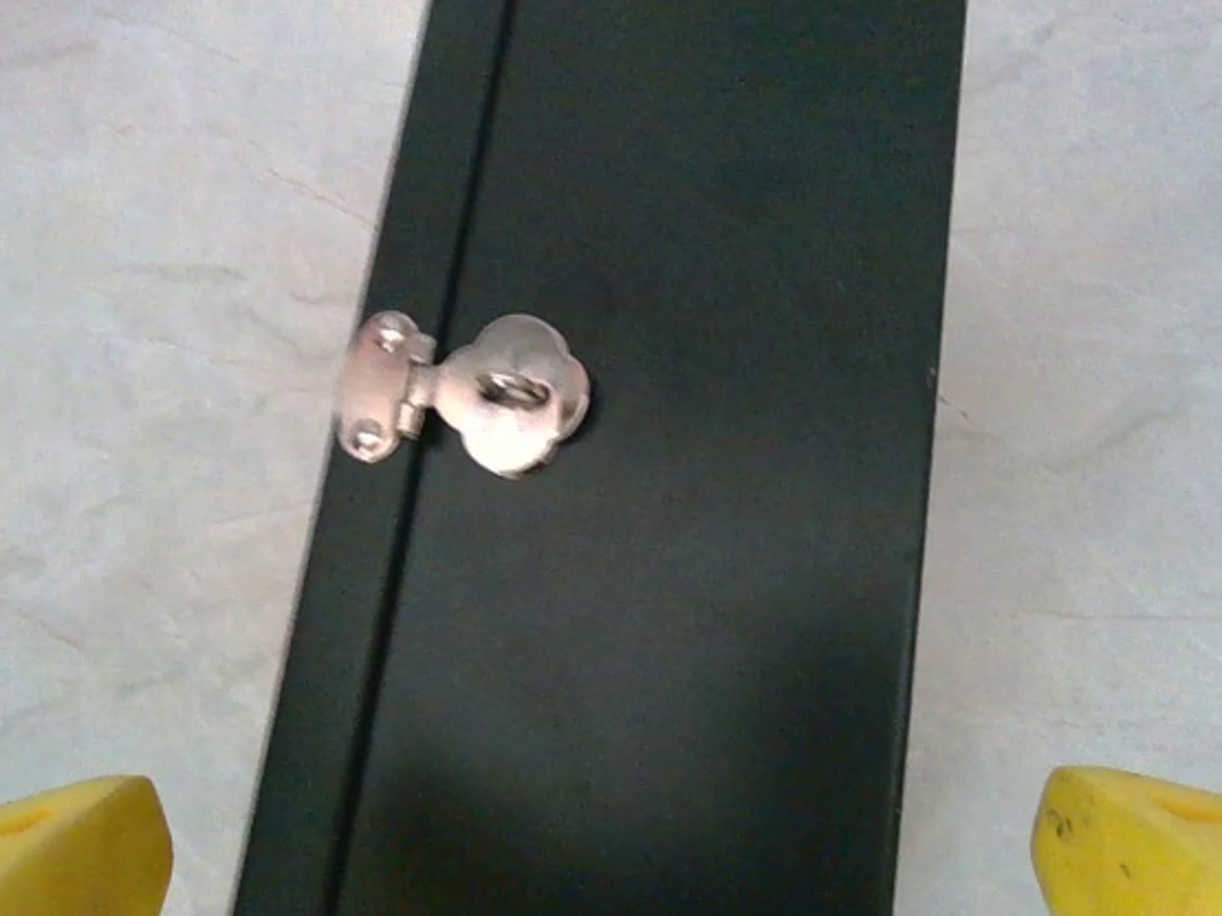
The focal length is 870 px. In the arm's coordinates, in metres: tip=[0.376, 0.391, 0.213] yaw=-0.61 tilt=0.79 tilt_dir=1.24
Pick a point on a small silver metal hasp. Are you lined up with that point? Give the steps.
Small silver metal hasp: at (467, 395)
Spot straight below the gripper: (630, 809)
Gap right in the picture ≈ -0.020 m
Gap up in the picture ≈ 0.055 m
Picture right, in the arm's axes = (cos(yaw), sin(yaw)) = (cos(-0.61), sin(-0.61)) = (0.820, -0.573)
Picture up, in the arm's axes = (-sin(yaw), cos(yaw)) = (0.573, 0.820)
Move = gap right · picture right + gap up · picture up = -0.020 · (0.820, -0.573) + 0.055 · (0.573, 0.820) = (0.015, 0.057) m
Goal = tip + move = (0.376, 0.391) + (0.015, 0.057) = (0.391, 0.448) m
Length of the move = √(0.015² + 0.057²) = 0.059 m
Lined up (within 0.02 m)? 0.059 ≥ 0.02, so no
